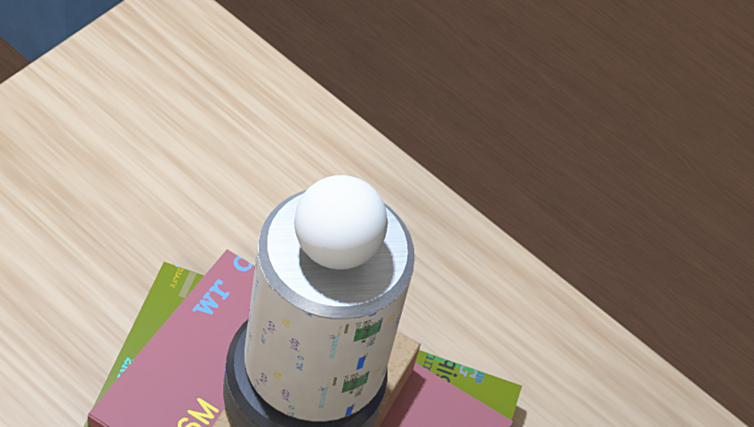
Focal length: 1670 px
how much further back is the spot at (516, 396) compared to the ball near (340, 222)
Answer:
222 mm
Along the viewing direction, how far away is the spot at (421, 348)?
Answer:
999 mm
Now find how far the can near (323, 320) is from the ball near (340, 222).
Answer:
52 mm
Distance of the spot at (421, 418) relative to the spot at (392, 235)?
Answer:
180 mm
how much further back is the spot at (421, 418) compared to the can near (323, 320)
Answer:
168 mm
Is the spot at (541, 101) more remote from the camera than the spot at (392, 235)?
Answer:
yes
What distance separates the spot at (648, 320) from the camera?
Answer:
2160 mm
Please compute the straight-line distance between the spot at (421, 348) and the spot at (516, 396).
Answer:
70 mm
